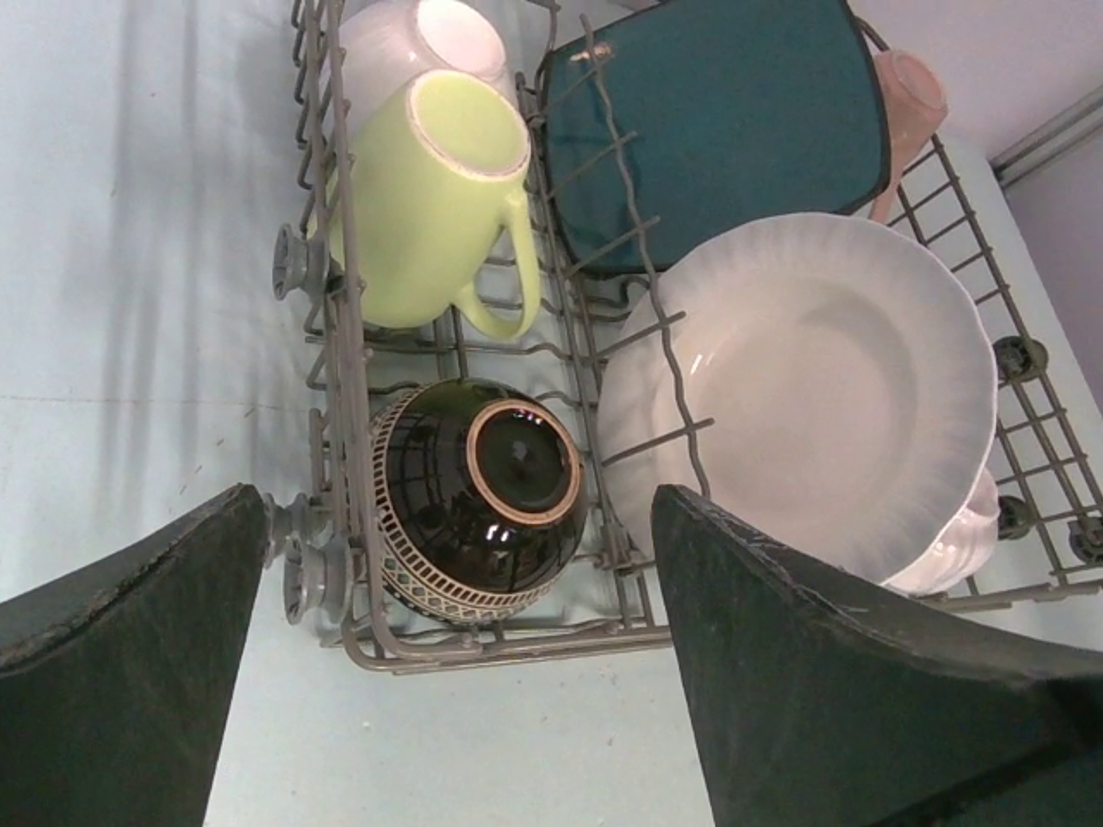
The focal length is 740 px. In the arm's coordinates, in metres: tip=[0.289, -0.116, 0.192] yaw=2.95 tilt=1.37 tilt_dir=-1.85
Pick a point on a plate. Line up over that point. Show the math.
Plate: pixel (836, 366)
Where the gripper would land: (334, 599)
Error right in the picture ≈ 0.209 m
Error up in the picture ≈ 0.115 m
Picture right, in the arm's axes = (cos(yaw), sin(yaw)) = (cos(2.95), sin(2.95)) = (-0.982, 0.190)
Picture up, in the arm's axes = (-sin(yaw), cos(yaw)) = (-0.190, -0.982)
Move = error right × picture right + error up × picture up = 0.209 × (-0.982, 0.190) + 0.115 × (-0.190, -0.982) = (-0.227, -0.073) m
New position = tip + move = (0.289, -0.116) + (-0.227, -0.073) = (0.062, -0.189) m
Length of the move = √((-0.227)² + (-0.073)²) = 0.238 m
Lined up to begin with (within 0.02 m)? 0.238 ≥ 0.02, so no
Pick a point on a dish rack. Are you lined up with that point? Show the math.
Dish rack: pixel (323, 526)
Where the gripper would land: (334, 599)
Error right in the picture ≈ -0.003 m
Error up in the picture ≈ 0.026 m
Picture right, in the arm's axes = (cos(yaw), sin(yaw)) = (cos(2.95), sin(2.95)) = (-0.982, 0.190)
Picture up, in the arm's axes = (-sin(yaw), cos(yaw)) = (-0.190, -0.982)
Move = error right × picture right + error up × picture up = -0.003 × (-0.982, 0.190) + 0.026 × (-0.190, -0.982) = (-0.002, -0.026) m
New position = tip + move = (0.289, -0.116) + (-0.002, -0.026) = (0.287, -0.142) m
Length of the move = √((-0.002)² + (-0.026)²) = 0.026 m
Lined up (within 0.02 m)? 0.026 ≥ 0.02, so no
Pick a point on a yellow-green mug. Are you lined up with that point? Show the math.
Yellow-green mug: pixel (440, 145)
Where the gripper would land: (334, 599)
Error right in the picture ≈ 0.023 m
Error up in the picture ≈ 0.176 m
Picture right, in the arm's axes = (cos(yaw), sin(yaw)) = (cos(2.95), sin(2.95)) = (-0.982, 0.190)
Picture up, in the arm's axes = (-sin(yaw), cos(yaw)) = (-0.190, -0.982)
Move = error right × picture right + error up × picture up = 0.023 × (-0.982, 0.190) + 0.176 × (-0.190, -0.982) = (-0.056, -0.168) m
New position = tip + move = (0.289, -0.116) + (-0.056, -0.168) = (0.233, -0.284) m
Length of the move = √((-0.056)² + (-0.168)²) = 0.177 m
Lined up (within 0.02 m)? 0.177 ≥ 0.02, so no
